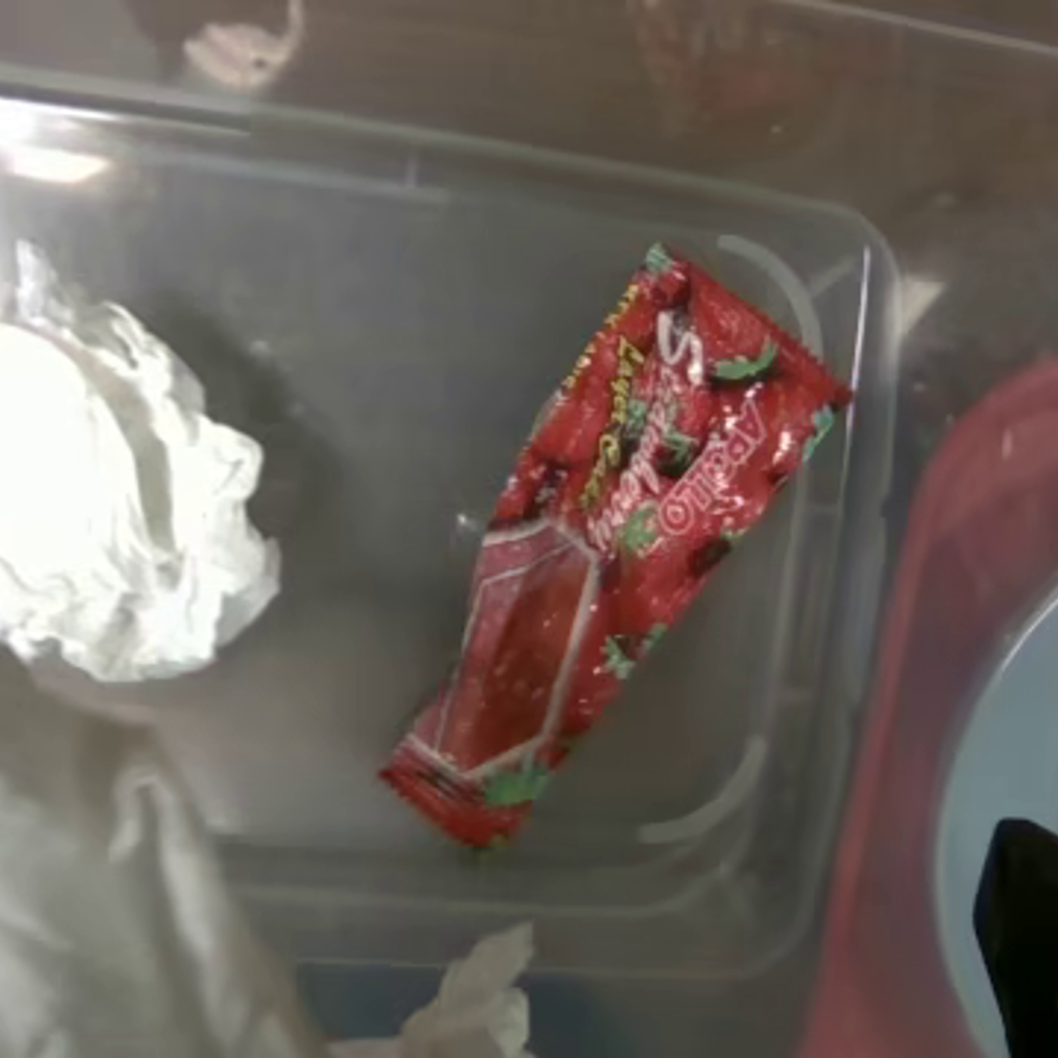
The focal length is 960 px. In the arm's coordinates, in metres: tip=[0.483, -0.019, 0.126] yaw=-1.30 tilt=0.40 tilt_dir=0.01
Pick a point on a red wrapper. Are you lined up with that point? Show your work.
Red wrapper: pixel (692, 412)
Where the gripper would land: (470, 648)
Gap right in the picture ~ 0.048 m
Gap up in the picture ~ 0.052 m
Picture right, in the arm's axes = (cos(yaw), sin(yaw)) = (cos(-1.30), sin(-1.30)) = (0.267, -0.964)
Picture up, in the arm's axes = (-sin(yaw), cos(yaw)) = (0.964, 0.267)
Move = gap right * picture right + gap up * picture up = 0.048 * (0.267, -0.964) + 0.052 * (0.964, 0.267) = (0.063, -0.032) m
New position = tip + move = (0.483, -0.019) + (0.063, -0.032) = (0.546, -0.051) m
Distance to move = sqrt(0.063**2 + (-0.032)**2) = 0.071 m
Lined up (within 0.02 m)? 0.071 >= 0.02, so no
